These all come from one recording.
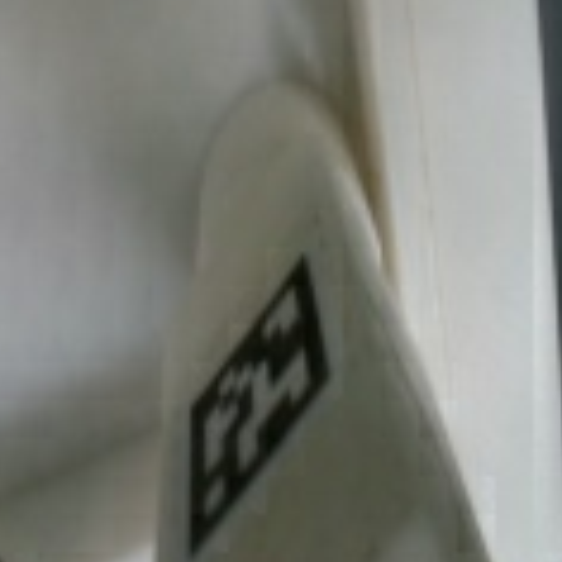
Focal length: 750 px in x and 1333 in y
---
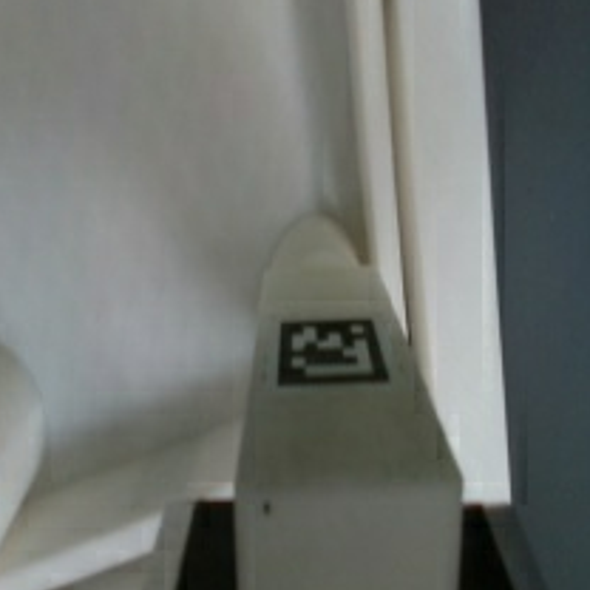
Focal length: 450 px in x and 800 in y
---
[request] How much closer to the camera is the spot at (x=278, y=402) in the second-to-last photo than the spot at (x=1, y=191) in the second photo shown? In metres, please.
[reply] 0.058 m
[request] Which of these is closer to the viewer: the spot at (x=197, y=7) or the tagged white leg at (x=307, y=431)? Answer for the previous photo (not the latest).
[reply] The tagged white leg at (x=307, y=431)
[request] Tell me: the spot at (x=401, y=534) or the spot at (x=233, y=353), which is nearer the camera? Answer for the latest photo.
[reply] The spot at (x=401, y=534)
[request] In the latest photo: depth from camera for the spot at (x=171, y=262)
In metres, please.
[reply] Around 0.152 m
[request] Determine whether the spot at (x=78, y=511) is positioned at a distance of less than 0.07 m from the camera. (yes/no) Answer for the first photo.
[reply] No
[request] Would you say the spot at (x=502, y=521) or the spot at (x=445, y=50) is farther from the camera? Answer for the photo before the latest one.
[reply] The spot at (x=502, y=521)
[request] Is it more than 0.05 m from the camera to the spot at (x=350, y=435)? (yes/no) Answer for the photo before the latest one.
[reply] Yes
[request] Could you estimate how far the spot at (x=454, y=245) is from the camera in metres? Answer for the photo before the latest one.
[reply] Around 0.132 m
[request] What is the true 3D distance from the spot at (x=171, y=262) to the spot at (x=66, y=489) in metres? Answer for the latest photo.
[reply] Around 0.064 m
